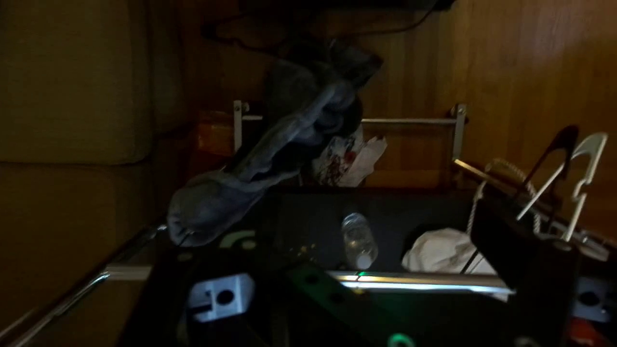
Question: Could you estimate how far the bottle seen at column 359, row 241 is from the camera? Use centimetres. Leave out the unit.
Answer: 70.9

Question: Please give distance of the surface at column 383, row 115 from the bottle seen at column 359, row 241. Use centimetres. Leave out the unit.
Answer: 66.3

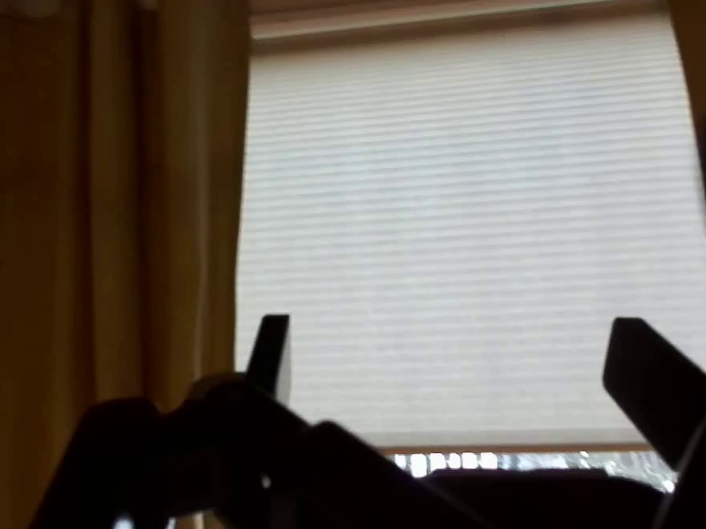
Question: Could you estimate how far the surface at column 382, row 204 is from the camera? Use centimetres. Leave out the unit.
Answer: 118.8

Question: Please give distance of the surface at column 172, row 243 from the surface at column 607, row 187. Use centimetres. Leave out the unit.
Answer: 84.1

